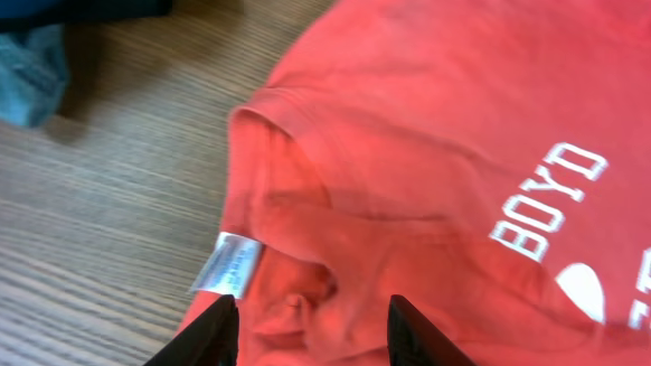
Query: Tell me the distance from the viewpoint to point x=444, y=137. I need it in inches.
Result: 8.7 inches
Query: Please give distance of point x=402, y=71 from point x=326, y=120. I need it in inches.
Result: 2.2 inches
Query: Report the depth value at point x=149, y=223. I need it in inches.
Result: 7.9 inches
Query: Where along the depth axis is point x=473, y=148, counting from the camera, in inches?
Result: 8.8 inches
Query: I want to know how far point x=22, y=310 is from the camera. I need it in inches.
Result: 7.3 inches
